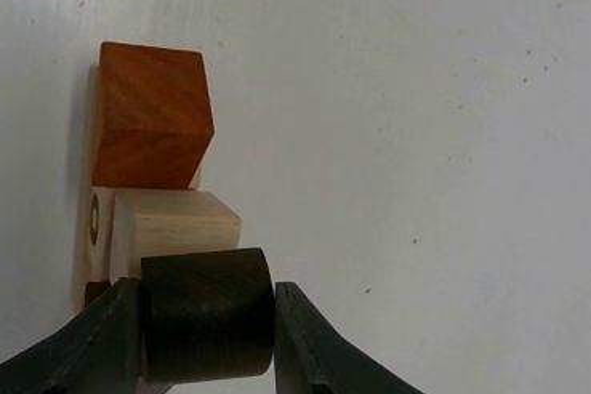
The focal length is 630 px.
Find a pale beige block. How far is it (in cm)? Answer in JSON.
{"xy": [156, 225], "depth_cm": 15.9}
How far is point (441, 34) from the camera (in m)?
0.26
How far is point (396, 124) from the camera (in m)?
0.26
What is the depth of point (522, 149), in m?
0.28
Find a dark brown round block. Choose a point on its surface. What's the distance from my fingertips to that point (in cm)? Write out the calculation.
Where the fingertips would meet: at (207, 294), depth ≈ 14.9 cm
Dark brown round block: at (209, 301), depth ≈ 14.4 cm
Ahead = object depth - fingertip depth = 14.4 - 14.9 = -0.5 cm
Right of the fingertips ≈ 0.1 cm
Down from the fingertips ≈ 0.1 cm
Total distance = √(ahead² + right² + down²) = √((-0.5)² + 0.1² + 0.1²) = 0.5 cm
